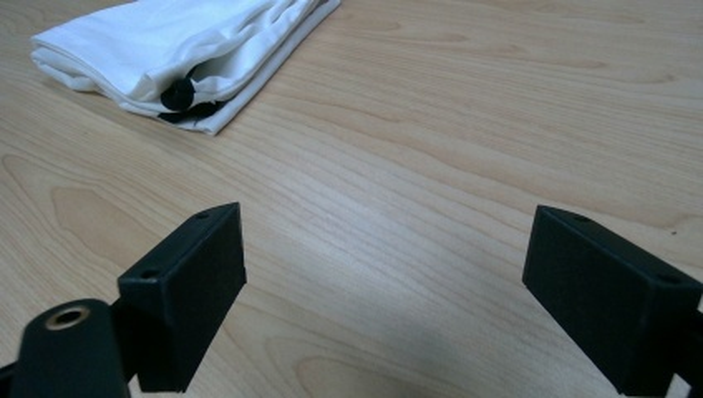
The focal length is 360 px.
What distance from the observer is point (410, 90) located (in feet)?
0.708

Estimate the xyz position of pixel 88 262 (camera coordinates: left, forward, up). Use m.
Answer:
(0.121, 0.165, -0.030)

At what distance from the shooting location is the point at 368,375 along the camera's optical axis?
0.123 meters

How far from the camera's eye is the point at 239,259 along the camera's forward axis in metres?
0.096

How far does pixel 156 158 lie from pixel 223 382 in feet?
0.441

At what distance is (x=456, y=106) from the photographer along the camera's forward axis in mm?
202

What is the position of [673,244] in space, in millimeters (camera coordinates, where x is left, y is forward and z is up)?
(-125, 139, -18)

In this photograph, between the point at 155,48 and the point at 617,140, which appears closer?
the point at 617,140

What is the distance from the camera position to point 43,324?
0.057 meters

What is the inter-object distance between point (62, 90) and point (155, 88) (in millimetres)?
132

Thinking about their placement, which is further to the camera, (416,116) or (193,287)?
(416,116)

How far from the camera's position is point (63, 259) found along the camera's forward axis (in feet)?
0.552

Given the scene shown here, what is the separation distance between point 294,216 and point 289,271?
28mm

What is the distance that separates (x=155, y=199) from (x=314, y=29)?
175 millimetres

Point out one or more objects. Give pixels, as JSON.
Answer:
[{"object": "cloth", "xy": [173, 43]}]

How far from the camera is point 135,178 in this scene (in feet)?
0.645

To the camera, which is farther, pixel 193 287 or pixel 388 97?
pixel 388 97

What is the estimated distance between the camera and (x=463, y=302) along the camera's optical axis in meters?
0.135
